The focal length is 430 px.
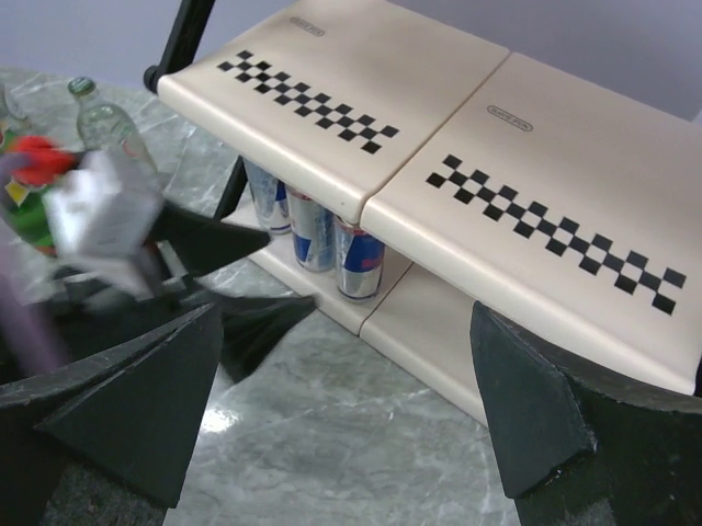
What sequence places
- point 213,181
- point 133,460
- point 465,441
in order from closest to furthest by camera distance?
point 133,460 → point 465,441 → point 213,181

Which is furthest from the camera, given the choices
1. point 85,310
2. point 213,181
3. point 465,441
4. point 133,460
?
point 213,181

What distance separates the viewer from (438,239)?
29.4 centimetres

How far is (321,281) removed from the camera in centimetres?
50.9

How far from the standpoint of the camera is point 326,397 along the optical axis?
0.462 metres

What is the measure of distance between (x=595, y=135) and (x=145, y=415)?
383 millimetres

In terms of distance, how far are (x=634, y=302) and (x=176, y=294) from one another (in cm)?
28.6

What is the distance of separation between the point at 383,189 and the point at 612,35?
1.160 ft

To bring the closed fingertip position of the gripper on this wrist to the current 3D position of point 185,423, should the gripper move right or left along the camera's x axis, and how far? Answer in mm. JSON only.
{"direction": "left", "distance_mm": 43}

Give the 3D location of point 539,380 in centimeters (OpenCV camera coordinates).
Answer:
(3.8, 2.5, 9.0)

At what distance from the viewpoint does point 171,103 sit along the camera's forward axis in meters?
0.386

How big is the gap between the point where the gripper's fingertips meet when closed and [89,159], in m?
0.156

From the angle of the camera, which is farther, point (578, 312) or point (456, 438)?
point (456, 438)

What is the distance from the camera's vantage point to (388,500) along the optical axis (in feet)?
1.347

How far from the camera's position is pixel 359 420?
1.475 feet

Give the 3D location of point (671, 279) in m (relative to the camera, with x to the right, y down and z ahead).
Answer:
(0.207, 0.013, 0.282)

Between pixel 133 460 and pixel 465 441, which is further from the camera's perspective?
pixel 465 441

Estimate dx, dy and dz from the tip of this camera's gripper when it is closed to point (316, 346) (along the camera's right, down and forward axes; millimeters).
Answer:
(-43, 80, 343)

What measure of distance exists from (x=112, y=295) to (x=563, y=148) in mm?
346

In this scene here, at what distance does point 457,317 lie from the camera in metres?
0.488

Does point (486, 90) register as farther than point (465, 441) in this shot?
No

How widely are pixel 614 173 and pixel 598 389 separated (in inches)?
12.44

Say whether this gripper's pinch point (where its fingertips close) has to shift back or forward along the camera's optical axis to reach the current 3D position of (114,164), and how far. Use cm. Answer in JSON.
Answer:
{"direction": "forward", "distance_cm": 5.8}

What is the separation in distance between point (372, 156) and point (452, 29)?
0.664 ft

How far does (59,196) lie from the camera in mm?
217

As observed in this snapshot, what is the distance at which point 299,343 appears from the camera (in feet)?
1.622

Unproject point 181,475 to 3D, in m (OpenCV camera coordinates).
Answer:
(-0.049, 0.059, 0.118)
